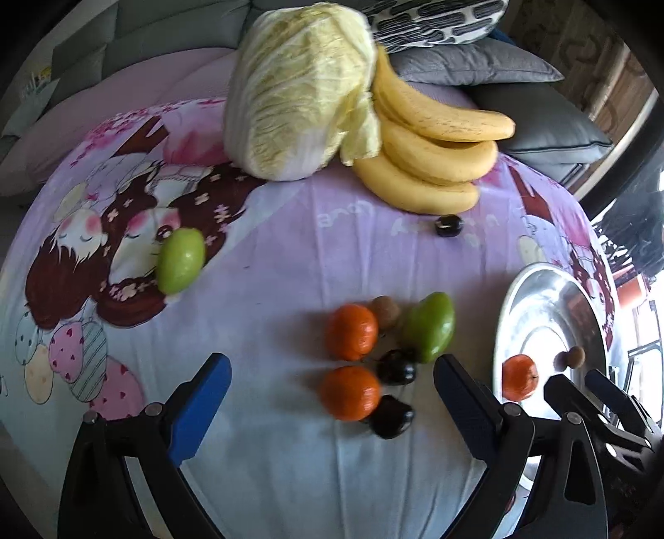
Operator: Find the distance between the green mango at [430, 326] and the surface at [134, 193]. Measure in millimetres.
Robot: 303 mm
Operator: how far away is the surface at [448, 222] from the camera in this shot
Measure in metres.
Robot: 0.212 m
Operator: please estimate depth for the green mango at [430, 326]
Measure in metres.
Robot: 0.159 m
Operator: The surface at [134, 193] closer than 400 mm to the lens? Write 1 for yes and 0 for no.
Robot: 1
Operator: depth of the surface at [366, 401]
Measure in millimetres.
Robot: 138 mm
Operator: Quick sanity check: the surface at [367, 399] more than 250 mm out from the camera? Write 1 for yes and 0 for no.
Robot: 0
